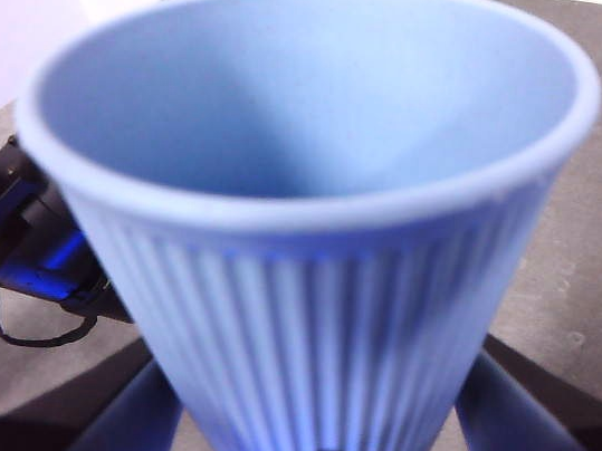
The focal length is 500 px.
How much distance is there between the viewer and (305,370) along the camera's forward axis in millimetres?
66

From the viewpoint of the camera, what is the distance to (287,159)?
118mm

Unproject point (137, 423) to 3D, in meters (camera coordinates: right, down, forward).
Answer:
(-0.025, 0.031, 0.079)

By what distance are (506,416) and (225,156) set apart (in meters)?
0.076

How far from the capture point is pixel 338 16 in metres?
0.100

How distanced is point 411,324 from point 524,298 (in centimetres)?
38.5

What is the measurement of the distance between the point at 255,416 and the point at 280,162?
0.060 meters

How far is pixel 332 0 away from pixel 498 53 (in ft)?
0.112

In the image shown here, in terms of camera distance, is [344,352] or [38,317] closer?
[344,352]

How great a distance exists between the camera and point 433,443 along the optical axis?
5.5cm

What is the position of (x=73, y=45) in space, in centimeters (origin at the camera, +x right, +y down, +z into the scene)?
(-3.6, -2.9, 8.3)

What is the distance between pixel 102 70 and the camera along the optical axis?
87 mm

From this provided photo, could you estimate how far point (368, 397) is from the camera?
72mm

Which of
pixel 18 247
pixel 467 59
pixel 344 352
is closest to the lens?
pixel 344 352

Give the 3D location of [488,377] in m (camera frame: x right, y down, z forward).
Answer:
(0.036, 0.029, 0.096)

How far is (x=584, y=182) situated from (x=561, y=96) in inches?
18.14

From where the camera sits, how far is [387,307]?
0.058 m

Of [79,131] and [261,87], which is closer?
[79,131]

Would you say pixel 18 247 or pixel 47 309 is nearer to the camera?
pixel 18 247

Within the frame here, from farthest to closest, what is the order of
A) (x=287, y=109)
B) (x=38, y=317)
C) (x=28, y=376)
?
(x=38, y=317) > (x=28, y=376) > (x=287, y=109)

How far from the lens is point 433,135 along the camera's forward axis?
102mm

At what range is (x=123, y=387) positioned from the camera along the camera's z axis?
86mm
